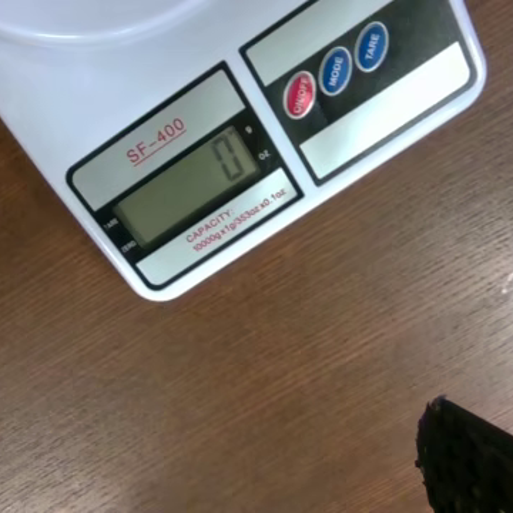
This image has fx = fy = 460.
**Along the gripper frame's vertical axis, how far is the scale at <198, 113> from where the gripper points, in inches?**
Move 2 inches up.

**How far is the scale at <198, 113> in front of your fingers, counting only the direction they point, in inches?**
Close to 4 inches.

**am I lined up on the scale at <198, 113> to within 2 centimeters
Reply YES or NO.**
NO

